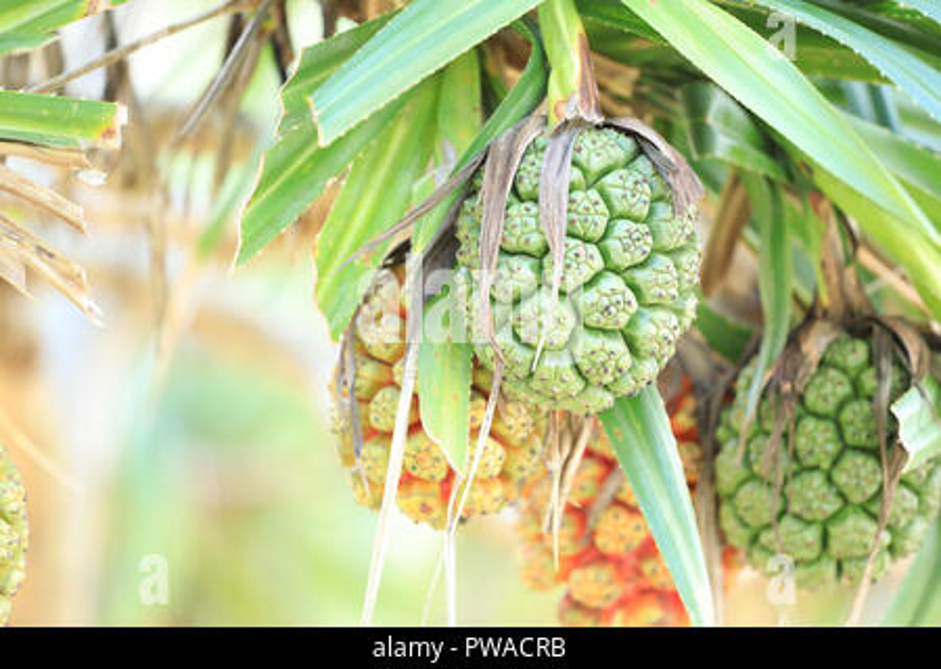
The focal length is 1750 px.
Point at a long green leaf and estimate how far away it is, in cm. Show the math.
Pixel: (433, 343)
Edge pixels: (450, 460), (463, 55)
Size in pixels = √((463 − 450)² + (460 − 55)²) = 405 px
True size ≈ 28.5 cm
Depth = focal length × true size ÷ size in pixels = 1750 × 28.5 ÷ 405 = 123.1 cm
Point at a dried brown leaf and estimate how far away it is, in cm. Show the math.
Pixel: (555, 210)
Edge pixels: (534, 366), (563, 122)
Size in pixels = √((563 − 534)² + (366 − 122)²) = 246 px
True size ≈ 16.0 cm
Depth = focal length × true size ÷ size in pixels = 1750 × 16.0 ÷ 246 = 113.8 cm
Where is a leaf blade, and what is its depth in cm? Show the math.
Pixel: (661, 494)
Edge pixels: (628, 398), (707, 624)
Size in pixels = √((707 − 628)² + (624 − 398)²) = 239 px
True size ≈ 17.0 cm
Depth = focal length × true size ÷ size in pixels = 1750 × 17.0 ÷ 239 = 124.5 cm
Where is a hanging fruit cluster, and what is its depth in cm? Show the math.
Pixel: (421, 446)
Edge pixels: (354, 325), (494, 513)
Size in pixels = √((494 − 354)² + (513 − 325)²) = 234 px
True size ≈ 17.7 cm
Depth = focal length × true size ÷ size in pixels = 1750 × 17.7 ÷ 234 = 132.4 cm
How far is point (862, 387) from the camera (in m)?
1.46
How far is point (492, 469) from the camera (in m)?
1.29
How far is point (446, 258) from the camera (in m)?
1.23
